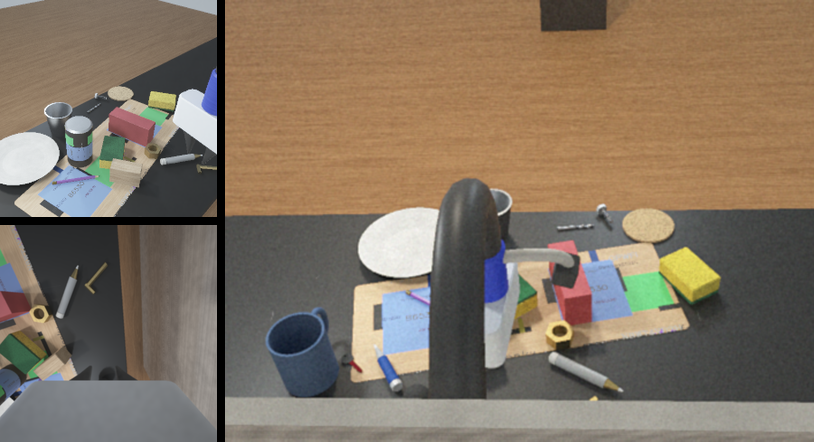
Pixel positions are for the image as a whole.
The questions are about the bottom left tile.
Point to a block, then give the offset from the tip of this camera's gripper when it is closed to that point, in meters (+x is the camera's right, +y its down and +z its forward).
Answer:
(53, 364), offset (-0.116, 0.022, 0.105)

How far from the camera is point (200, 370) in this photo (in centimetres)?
42.9

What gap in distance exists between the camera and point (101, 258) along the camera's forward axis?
10.37 inches

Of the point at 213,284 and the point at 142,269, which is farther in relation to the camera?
the point at 142,269

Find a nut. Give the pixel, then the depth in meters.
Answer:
[36,315], 0.285 meters

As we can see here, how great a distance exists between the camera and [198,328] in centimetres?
42.1

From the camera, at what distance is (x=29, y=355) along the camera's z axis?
11.18 inches

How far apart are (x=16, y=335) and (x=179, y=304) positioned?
0.578 meters

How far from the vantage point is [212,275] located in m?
0.347

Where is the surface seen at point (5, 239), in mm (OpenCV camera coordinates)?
(-217, -196, 256)

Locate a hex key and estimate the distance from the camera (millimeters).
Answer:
(95,278), 266 millimeters

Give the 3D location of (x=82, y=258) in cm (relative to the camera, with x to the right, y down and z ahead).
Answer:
(-5.6, -15.9, 26.4)

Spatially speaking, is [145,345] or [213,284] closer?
[213,284]

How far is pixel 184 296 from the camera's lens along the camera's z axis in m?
0.481

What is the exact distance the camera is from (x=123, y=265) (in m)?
1.084

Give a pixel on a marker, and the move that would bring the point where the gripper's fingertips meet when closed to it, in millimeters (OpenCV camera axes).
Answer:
(67, 294), offset (-82, -130, 101)

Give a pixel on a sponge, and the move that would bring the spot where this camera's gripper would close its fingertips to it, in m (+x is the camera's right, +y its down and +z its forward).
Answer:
[21, 351], offset (-0.196, -0.003, 0.115)

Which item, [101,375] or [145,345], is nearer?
[101,375]

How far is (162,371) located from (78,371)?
2.077 ft

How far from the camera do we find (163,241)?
61.3cm

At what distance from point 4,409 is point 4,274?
381 millimetres
